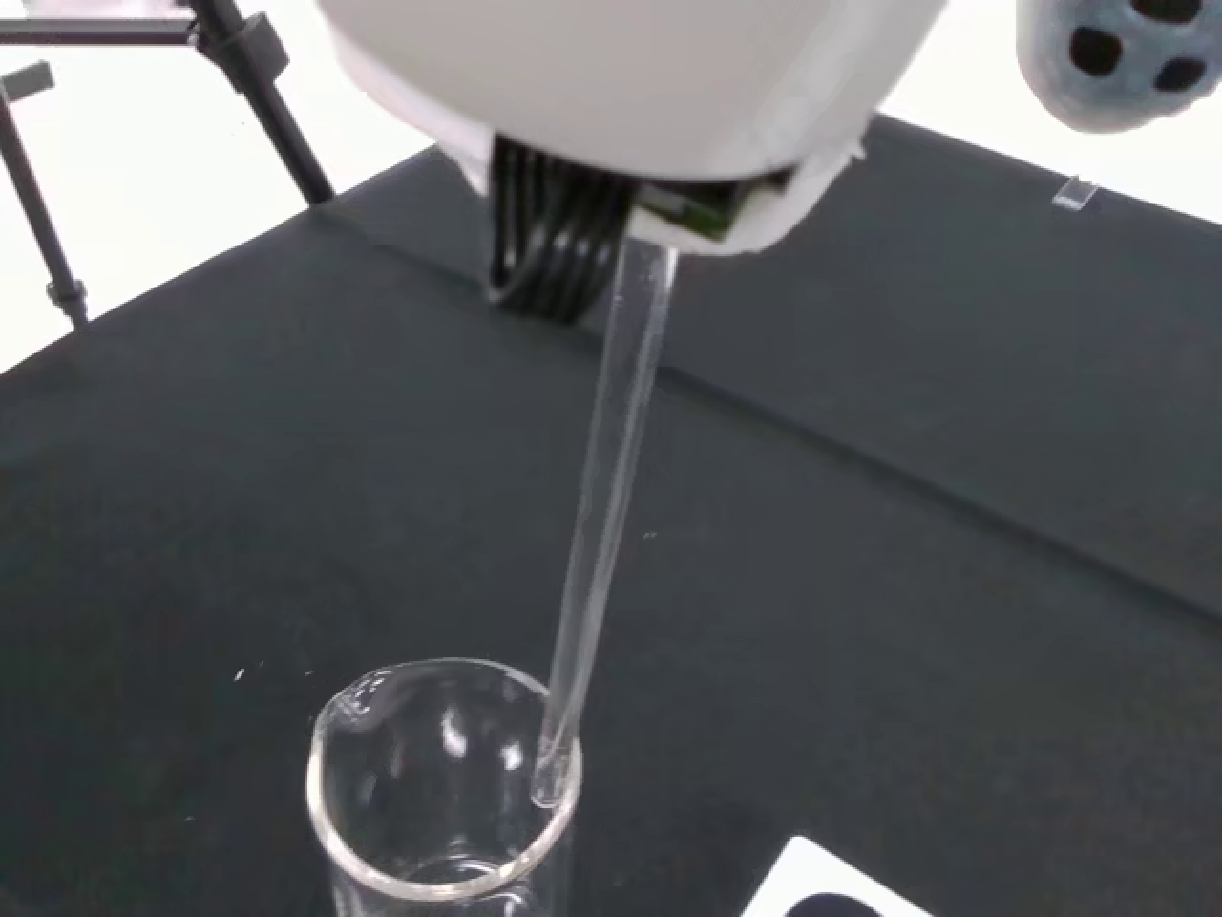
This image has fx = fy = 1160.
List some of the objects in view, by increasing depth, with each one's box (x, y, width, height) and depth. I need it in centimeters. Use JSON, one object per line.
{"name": "white card", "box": [743, 837, 189, 80], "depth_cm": 29.1}
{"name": "clear glass beaker", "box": [307, 659, 275, 258], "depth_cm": 34.3}

